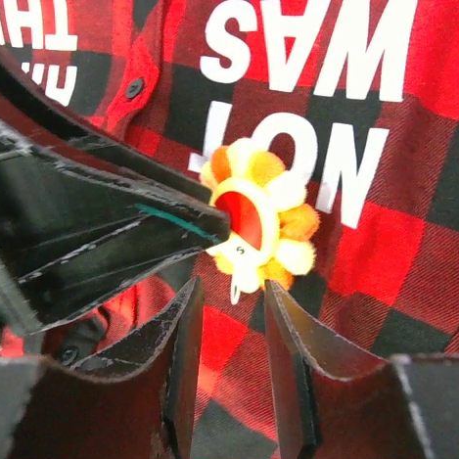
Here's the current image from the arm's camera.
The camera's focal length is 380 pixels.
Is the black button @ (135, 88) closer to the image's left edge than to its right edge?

yes

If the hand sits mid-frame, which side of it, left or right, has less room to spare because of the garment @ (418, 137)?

right

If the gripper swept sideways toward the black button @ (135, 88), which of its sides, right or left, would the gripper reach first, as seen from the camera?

right

